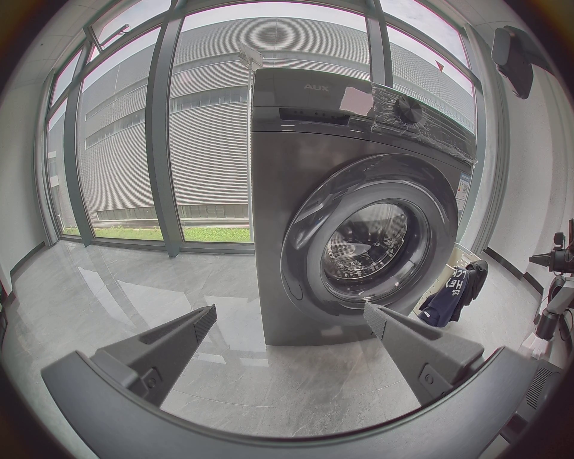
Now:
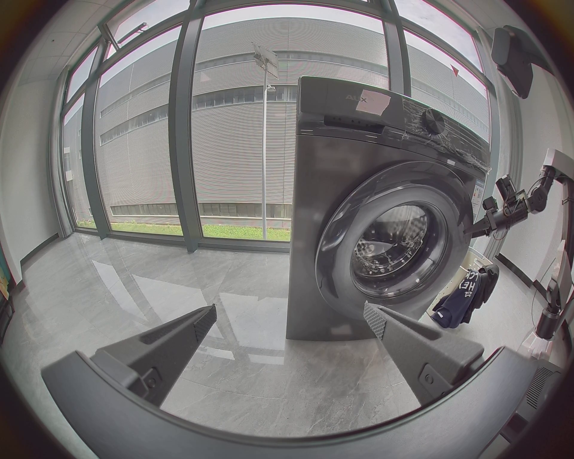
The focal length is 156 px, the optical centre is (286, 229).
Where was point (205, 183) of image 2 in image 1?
[190, 184]
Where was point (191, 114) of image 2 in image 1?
[170, 116]
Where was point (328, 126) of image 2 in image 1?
[286, 120]
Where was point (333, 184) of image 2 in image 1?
[295, 182]
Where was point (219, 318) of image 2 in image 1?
hidden
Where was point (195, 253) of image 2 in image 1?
[177, 258]
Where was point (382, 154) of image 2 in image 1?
[350, 147]
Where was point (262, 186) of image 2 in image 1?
[243, 188]
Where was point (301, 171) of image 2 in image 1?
[261, 169]
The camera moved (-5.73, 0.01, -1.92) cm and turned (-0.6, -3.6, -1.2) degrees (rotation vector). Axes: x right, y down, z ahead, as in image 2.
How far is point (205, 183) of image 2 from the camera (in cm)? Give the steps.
In image 1: (190, 184)
Lens distortion: too large to triangulate
Depth by eye ≈ 107.4 cm
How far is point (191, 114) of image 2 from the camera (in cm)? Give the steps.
In image 1: (170, 116)
Lens distortion: too large to triangulate
Depth by eye ≈ 85.3 cm
